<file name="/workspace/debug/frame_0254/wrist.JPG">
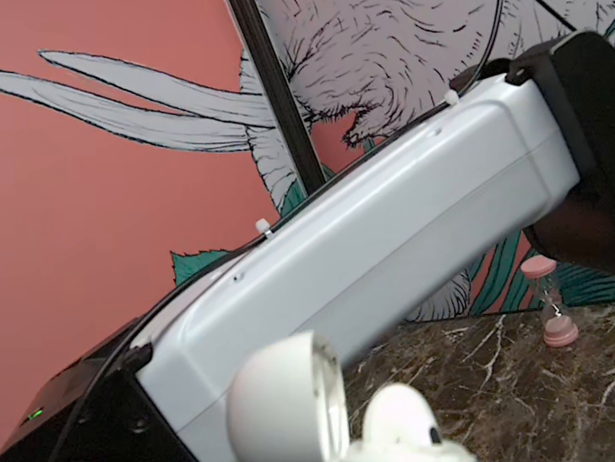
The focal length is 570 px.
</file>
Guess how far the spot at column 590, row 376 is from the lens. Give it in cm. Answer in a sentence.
The range from the camera to the spot at column 590, row 376 is 59.0 cm.
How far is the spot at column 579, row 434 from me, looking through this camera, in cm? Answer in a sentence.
From the viewpoint of this photo, the spot at column 579, row 434 is 52.4 cm away.
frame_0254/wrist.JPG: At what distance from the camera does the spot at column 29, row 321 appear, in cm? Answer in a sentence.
The distance between the lens and the spot at column 29, row 321 is 72.0 cm.
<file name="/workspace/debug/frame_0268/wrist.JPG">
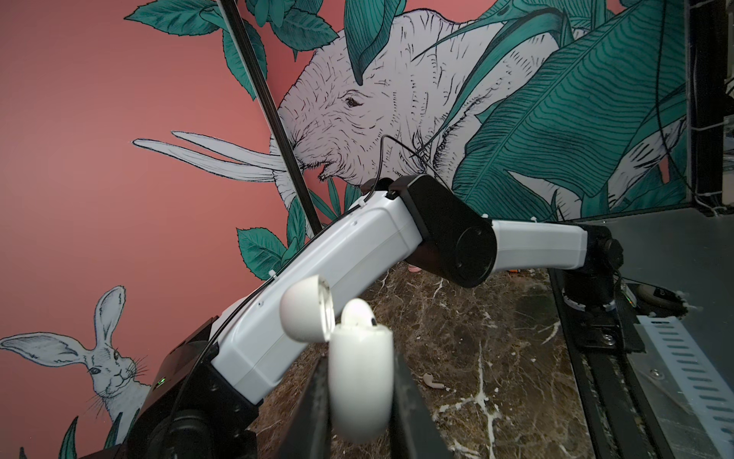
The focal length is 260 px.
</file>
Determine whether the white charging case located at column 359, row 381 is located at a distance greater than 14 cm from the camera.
no
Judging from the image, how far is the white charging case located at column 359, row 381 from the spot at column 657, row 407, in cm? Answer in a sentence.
The distance of the white charging case located at column 359, row 381 from the spot at column 657, row 407 is about 41.9 cm.
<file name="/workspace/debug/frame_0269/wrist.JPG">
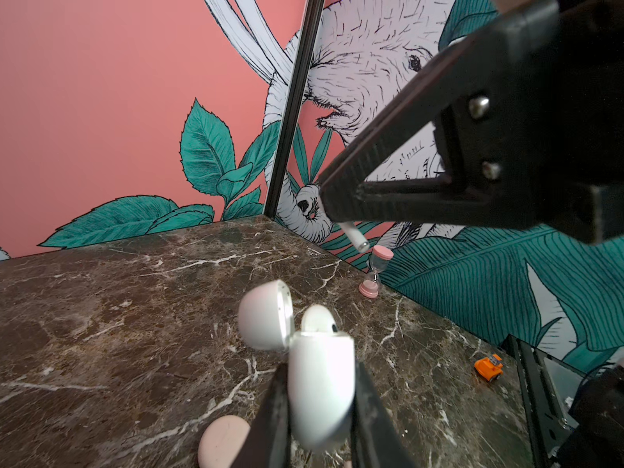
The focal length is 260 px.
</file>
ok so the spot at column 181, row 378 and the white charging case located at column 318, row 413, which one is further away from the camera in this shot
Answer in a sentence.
Looking at the spot at column 181, row 378 and the white charging case located at column 318, row 413, the one further back is the spot at column 181, row 378.
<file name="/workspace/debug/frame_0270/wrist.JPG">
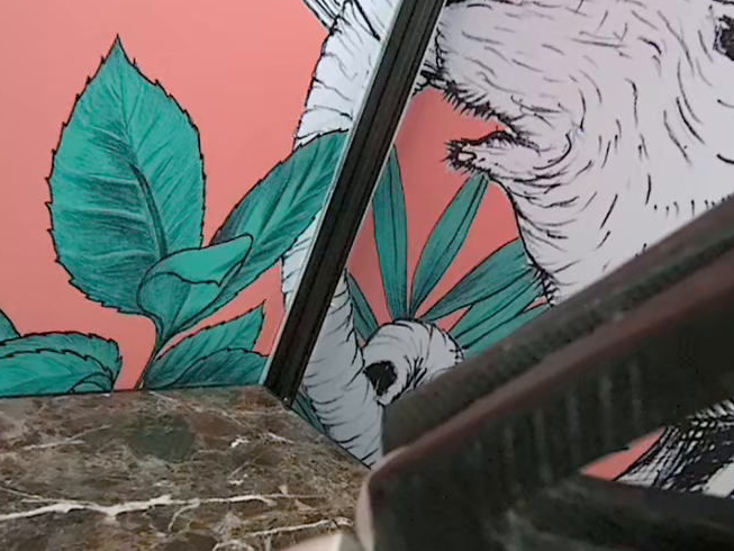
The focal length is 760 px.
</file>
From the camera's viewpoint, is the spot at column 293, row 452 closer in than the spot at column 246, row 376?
yes
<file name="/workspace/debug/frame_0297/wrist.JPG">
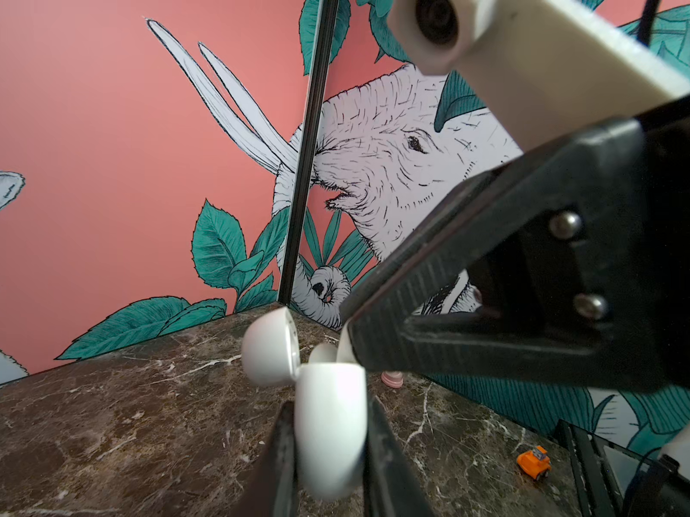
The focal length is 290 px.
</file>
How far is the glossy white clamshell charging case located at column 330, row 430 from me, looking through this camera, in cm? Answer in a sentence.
The range from the camera to the glossy white clamshell charging case located at column 330, row 430 is 7.4 cm.
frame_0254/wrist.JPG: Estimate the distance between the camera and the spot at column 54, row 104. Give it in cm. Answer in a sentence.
Looking through the camera, the spot at column 54, row 104 is about 78.3 cm away.
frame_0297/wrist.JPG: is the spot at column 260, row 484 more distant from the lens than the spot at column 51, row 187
no
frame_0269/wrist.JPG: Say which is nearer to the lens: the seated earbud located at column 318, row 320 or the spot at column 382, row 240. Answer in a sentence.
Of the seated earbud located at column 318, row 320 and the spot at column 382, row 240, the shallower in depth is the seated earbud located at column 318, row 320.
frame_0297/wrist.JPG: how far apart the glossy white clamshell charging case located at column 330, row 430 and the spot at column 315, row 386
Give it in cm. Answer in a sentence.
The 3D distance between the glossy white clamshell charging case located at column 330, row 430 and the spot at column 315, row 386 comes to 1.0 cm.
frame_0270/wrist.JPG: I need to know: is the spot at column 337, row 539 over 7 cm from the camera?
yes
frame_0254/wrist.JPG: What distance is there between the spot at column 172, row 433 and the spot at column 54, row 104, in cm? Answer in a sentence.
In the real scene, the spot at column 172, row 433 and the spot at column 54, row 104 are separated by 67.7 cm, point to point.
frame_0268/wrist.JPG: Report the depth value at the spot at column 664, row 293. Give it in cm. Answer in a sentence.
Relative to the camera, the spot at column 664, row 293 sits at a depth of 39.5 cm.
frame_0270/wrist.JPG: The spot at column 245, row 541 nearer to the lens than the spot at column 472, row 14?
yes
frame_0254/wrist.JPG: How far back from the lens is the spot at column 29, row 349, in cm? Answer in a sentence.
The z-distance from the camera to the spot at column 29, row 349 is 71.7 cm.
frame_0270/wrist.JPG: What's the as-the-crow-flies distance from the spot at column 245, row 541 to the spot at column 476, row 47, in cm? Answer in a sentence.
The 3D distance between the spot at column 245, row 541 and the spot at column 476, row 47 comes to 51.9 cm.
